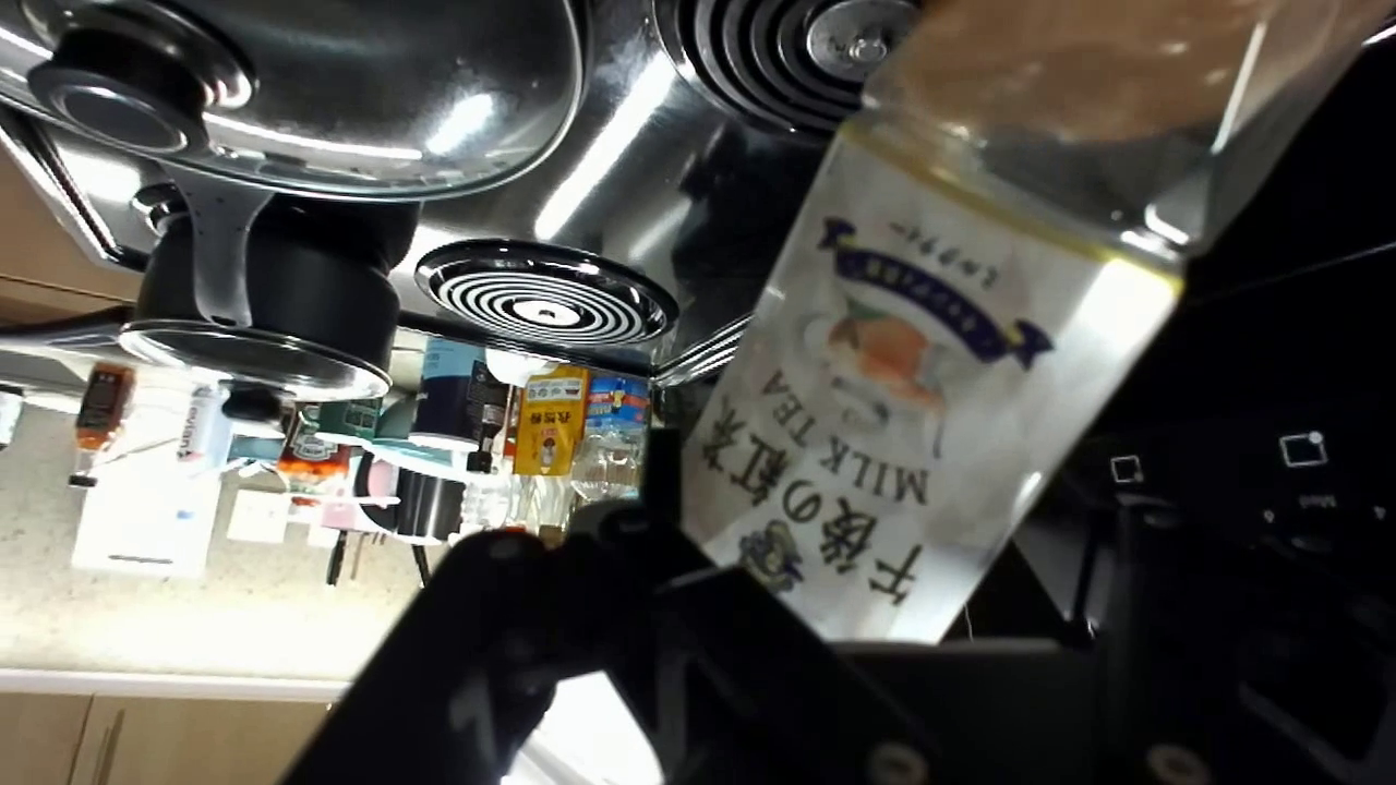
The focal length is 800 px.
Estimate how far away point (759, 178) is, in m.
0.471
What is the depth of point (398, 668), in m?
0.090
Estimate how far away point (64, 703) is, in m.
1.393
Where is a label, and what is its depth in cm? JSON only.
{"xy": [617, 396], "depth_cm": 95.6}
